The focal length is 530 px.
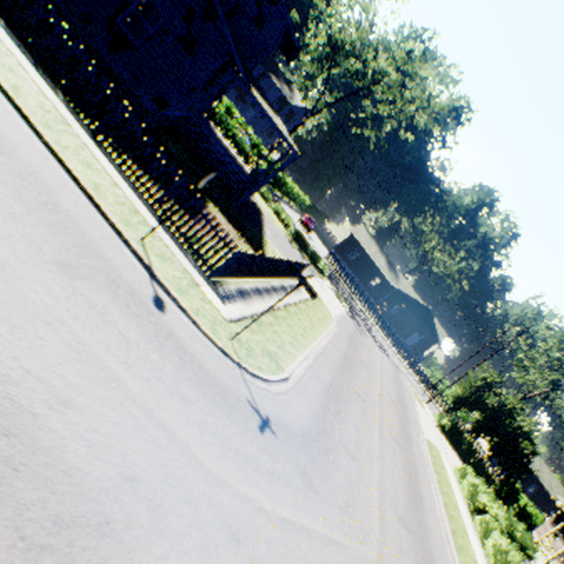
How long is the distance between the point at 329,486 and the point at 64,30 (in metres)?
14.0

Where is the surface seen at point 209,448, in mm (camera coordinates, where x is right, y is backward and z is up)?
(-1161, -8741, -2772)

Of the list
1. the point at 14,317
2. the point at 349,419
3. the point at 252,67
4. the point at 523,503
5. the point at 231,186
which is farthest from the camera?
the point at 523,503

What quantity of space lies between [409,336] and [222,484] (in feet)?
235

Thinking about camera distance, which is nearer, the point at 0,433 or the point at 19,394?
the point at 0,433

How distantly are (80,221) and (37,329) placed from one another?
4323 millimetres

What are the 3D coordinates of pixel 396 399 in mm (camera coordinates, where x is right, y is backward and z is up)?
(7337, -32603, -7555)

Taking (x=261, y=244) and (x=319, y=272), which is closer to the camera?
(x=261, y=244)

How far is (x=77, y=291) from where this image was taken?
911 cm

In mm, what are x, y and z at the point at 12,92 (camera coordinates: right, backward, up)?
(-5565, -13075, 3850)

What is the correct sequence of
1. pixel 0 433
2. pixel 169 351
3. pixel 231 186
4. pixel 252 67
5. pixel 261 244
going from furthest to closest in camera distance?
pixel 252 67
pixel 231 186
pixel 261 244
pixel 169 351
pixel 0 433

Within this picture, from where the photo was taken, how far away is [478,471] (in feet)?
144

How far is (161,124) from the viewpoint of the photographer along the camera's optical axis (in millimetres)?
27749

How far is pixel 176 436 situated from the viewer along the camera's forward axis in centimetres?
818

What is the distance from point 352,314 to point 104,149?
33.5 meters

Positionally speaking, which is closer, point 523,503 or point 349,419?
point 349,419

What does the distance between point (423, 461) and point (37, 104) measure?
2145cm

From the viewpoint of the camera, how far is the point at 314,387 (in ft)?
57.2

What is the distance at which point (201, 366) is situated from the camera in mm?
10911

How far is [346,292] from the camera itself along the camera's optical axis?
57096 millimetres

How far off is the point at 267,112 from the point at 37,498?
24707 millimetres

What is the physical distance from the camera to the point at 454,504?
78.1 ft

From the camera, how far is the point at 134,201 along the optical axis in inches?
588
